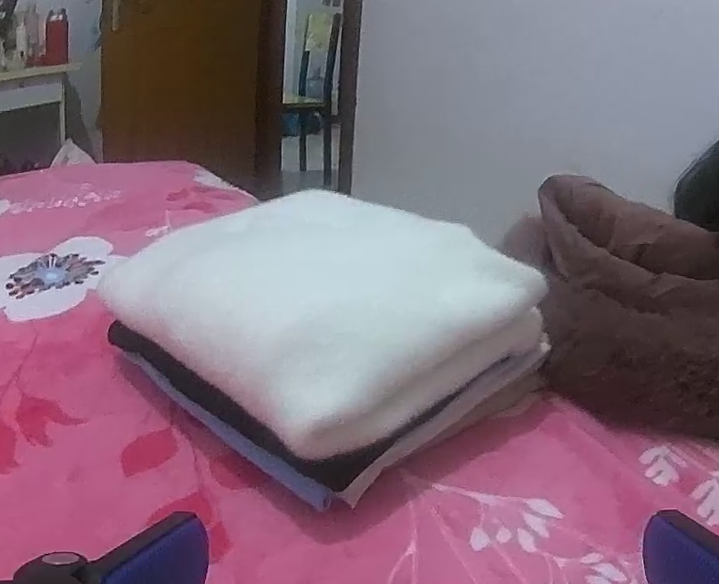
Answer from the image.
Query: How far does the surface at [327, 65] lie from the point of view of this shot in inches?
Result: About 134.1 inches.
Query: How far does the surface at [488, 325] lie from the point of view of this shot in inches?
Result: About 17.2 inches.
Query: How far does the surface at [329, 103] lie from the point of view of this shot in inches?
Result: About 133.2 inches.
Query: How far does the surface at [292, 390] lie from the point of view of this shot in inches?
Result: About 14.7 inches.
Query: How far does the surface at [174, 77] lie from the point of view of this shot in inches?
Result: About 93.1 inches.
Query: How far does the surface at [619, 513] lie from the point of view of this shot in inches?
Result: About 15.5 inches.
Query: Depth to the surface at [496, 490], please. Report lengths in inches.
Result: About 16.5 inches.
Query: Not the pixel distance, the real one: how far is the surface at [488, 325] from the surface at [327, 65] in inches?
Result: About 126.6 inches.
